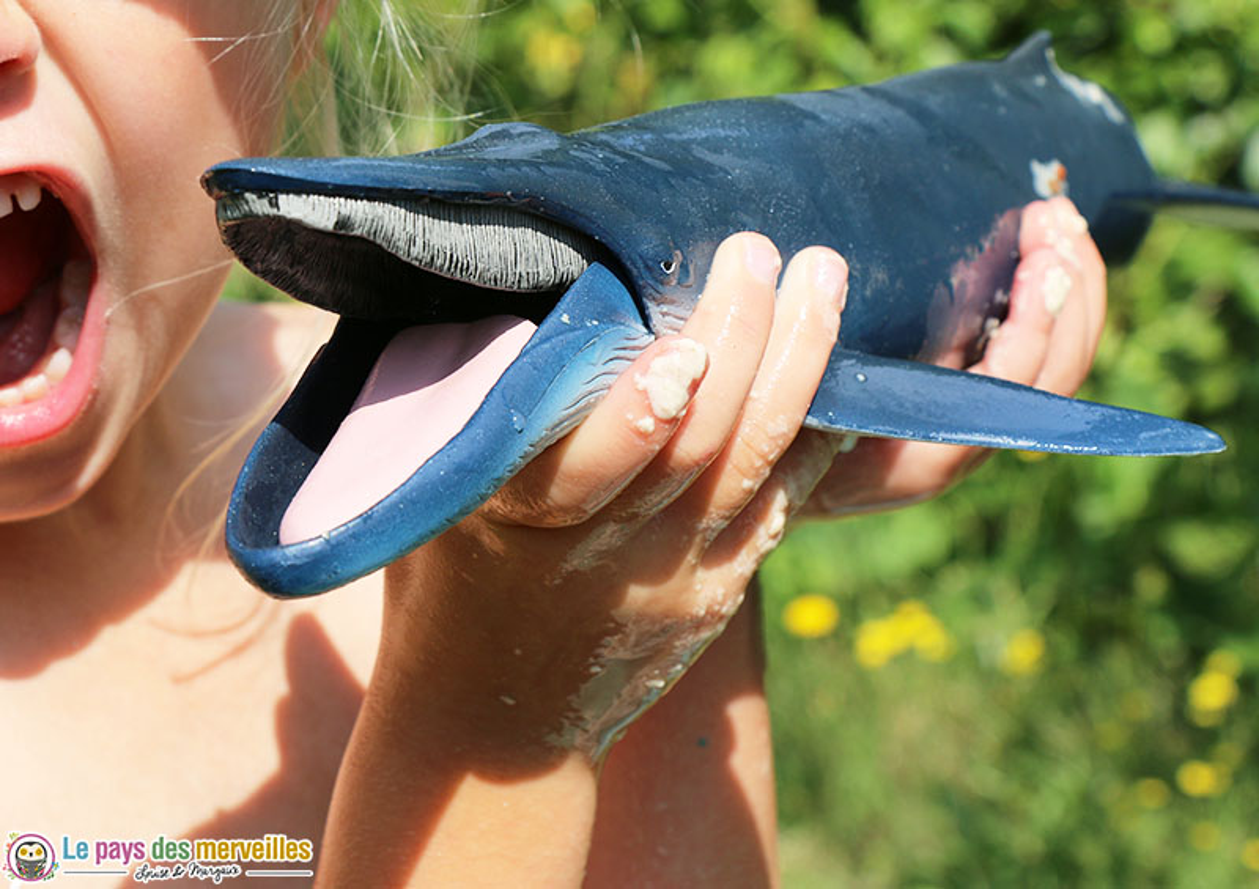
The camera depth at the blue whale figurine is 17.0in.
